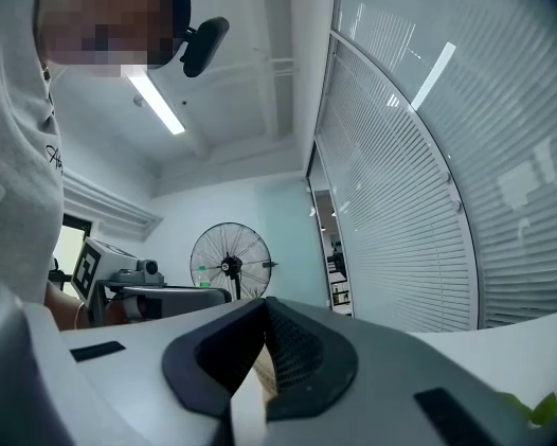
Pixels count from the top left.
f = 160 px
Input: Taking the surface at <192, 109> as the closer one, how much farther is the surface at <180, 202>? I need it in metres.
Output: about 0.63 meters
Input: What's the distance to the surface at <169, 179> from the camera position? I need it in metres.
Output: about 2.81 meters
Input: From the camera, how far is the surface at <336, 174>? I need it in metres.
Output: about 1.38 meters
Input: If I drew a straight line from the surface at <239, 190> to the surface at <180, 202>, how long would it be? I need it in metres.
Output: about 1.17 meters
